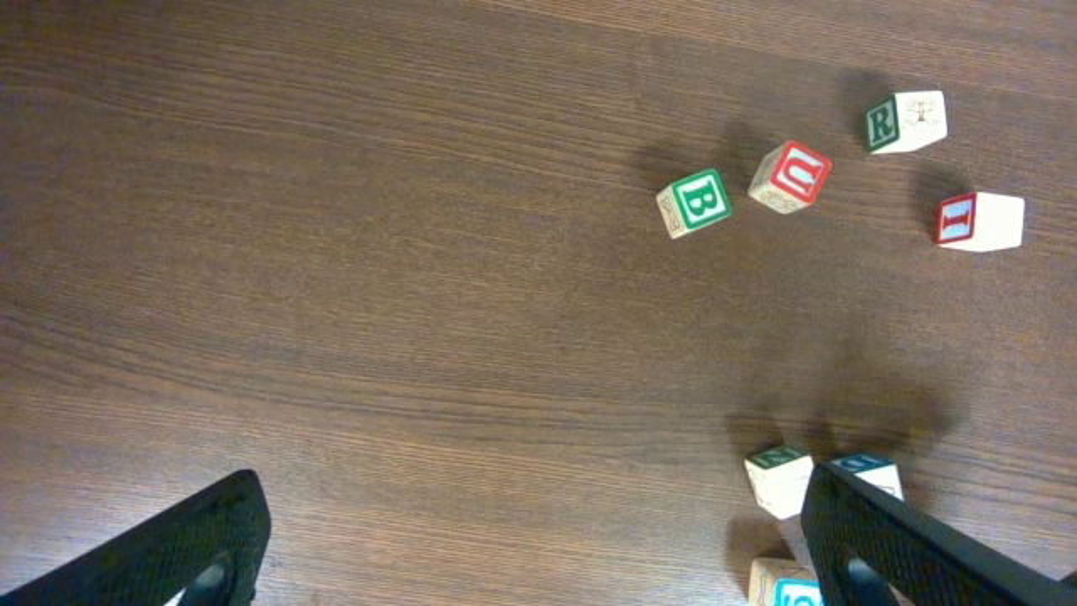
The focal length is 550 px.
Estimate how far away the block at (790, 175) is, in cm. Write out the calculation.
Actual size ≈ 4.0 cm
Edge pixels: (774, 209), (805, 147)
Size in pixels = √((805 - 774)² + (209 - 147)²) = 69 px
Depth = focal length · actual size / size in pixels = 550 · 4.0 / 69 = 31.9 cm
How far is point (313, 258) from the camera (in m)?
0.334
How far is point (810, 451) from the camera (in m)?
0.348
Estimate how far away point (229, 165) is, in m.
0.334
